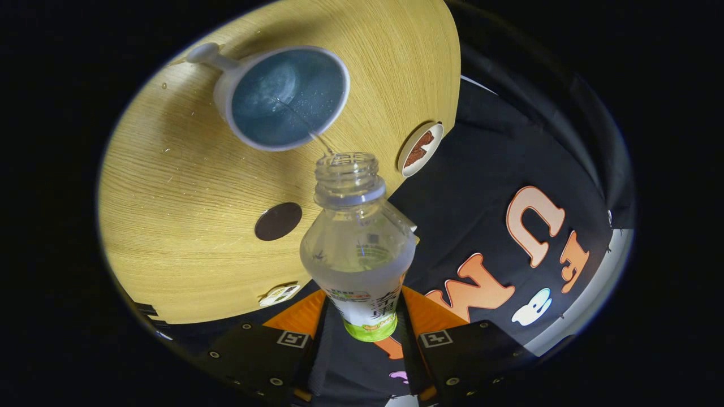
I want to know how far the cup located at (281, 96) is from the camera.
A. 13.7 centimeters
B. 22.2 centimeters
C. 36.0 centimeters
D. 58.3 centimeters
A. 13.7 centimeters

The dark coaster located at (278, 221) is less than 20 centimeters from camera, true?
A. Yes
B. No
B. No

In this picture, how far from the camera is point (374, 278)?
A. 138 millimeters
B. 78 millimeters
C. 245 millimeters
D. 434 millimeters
B. 78 millimeters

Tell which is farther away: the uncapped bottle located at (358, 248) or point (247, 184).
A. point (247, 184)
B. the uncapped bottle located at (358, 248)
A. point (247, 184)

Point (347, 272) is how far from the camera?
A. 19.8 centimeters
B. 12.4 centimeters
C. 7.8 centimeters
C. 7.8 centimeters

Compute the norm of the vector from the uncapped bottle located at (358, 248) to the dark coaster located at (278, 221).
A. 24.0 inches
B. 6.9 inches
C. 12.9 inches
C. 12.9 inches

